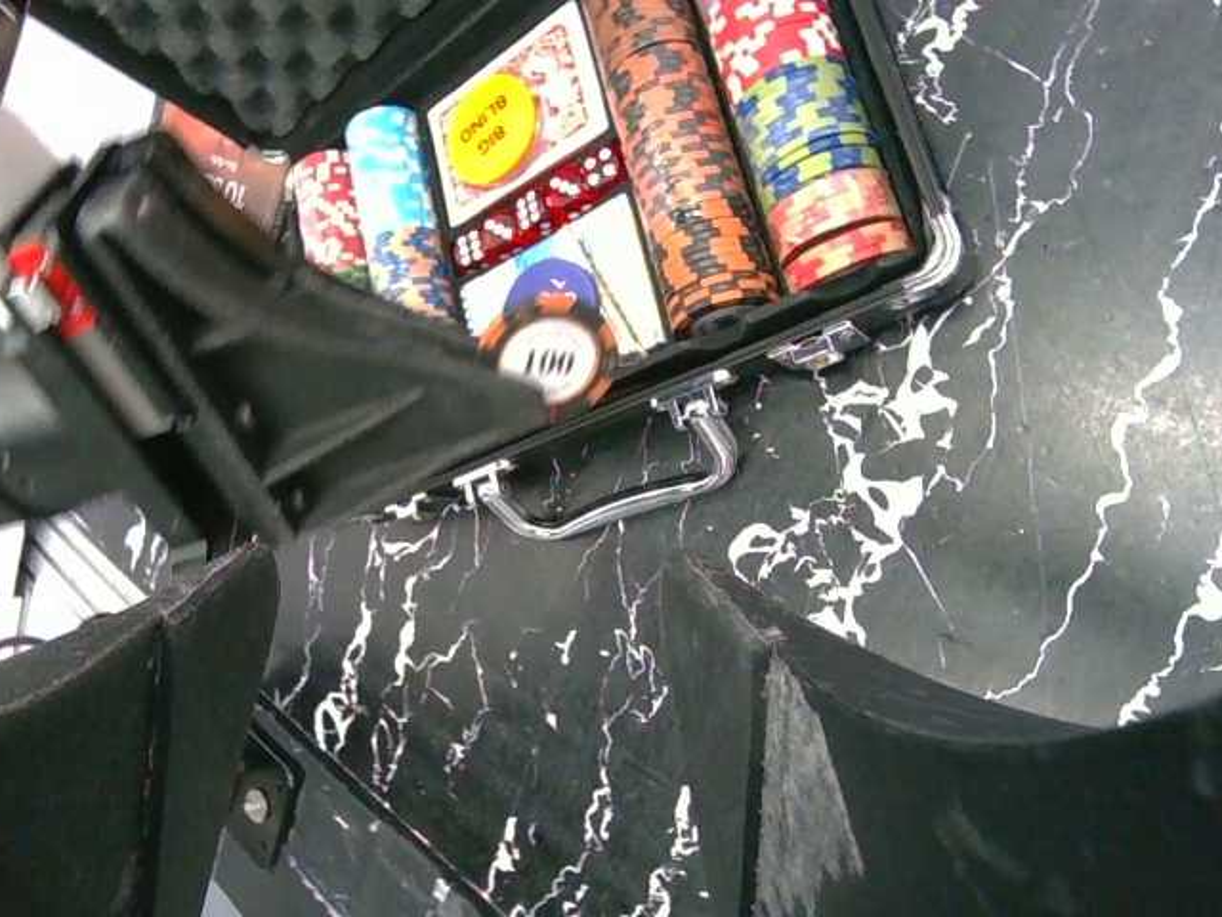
Can you estimate how wide the yellow round button located at (489, 128) actually is? Answer in centimetres. 4.8
When you look at this picture and think about how far things are from the camera, which would you say is nearer, the yellow round button located at (489, 128) or the case handle located at (692, 405)? case handle
